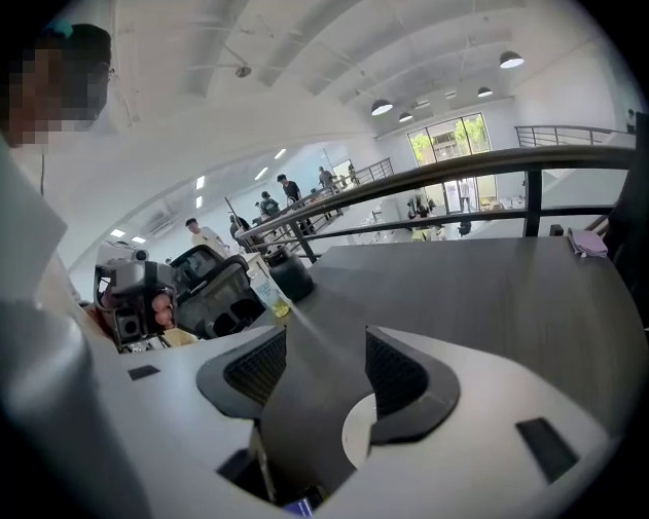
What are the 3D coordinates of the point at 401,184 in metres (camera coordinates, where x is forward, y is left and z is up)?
(0.483, -0.272, 0.264)

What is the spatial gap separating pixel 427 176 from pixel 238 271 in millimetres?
867

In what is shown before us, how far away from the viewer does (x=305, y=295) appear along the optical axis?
58.7cm

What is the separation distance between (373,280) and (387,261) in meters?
0.093

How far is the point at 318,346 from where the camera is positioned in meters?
0.379

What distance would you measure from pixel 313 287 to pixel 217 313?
0.568m

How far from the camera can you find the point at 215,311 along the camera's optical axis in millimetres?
703

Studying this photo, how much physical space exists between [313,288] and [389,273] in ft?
0.949

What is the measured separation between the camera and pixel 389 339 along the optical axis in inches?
3.34

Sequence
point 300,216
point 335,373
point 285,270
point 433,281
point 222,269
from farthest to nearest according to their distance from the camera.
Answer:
point 300,216 → point 222,269 → point 285,270 → point 433,281 → point 335,373

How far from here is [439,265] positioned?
1.287 ft

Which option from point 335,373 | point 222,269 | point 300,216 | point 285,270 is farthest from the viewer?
point 300,216

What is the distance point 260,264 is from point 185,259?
118.0 centimetres

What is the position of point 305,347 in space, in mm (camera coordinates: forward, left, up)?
(393, 50, -242)

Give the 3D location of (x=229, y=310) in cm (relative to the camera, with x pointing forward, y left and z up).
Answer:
(74.9, 51.2, -28.1)

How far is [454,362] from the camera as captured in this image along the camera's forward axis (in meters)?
0.052

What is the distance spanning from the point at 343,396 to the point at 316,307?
28.5cm

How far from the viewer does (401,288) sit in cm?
40.6

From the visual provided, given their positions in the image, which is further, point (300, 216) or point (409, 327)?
point (300, 216)

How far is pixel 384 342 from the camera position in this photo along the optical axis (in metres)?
0.085

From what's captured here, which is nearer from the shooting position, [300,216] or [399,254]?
[399,254]

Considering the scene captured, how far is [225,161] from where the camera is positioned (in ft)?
5.233

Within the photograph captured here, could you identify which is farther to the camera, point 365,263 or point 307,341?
point 365,263
